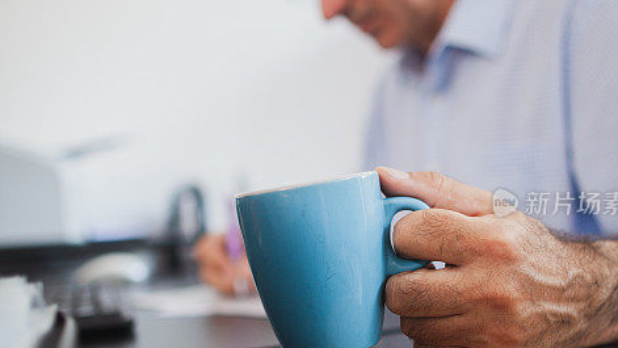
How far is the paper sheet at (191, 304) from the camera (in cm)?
97.8
